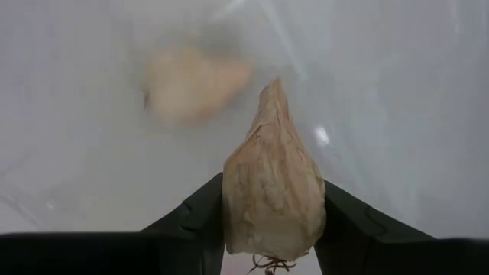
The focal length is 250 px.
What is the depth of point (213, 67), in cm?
14.2
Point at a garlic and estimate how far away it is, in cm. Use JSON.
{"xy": [273, 189], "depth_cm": 7.2}
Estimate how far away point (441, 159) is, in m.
0.202
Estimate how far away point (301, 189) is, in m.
0.073
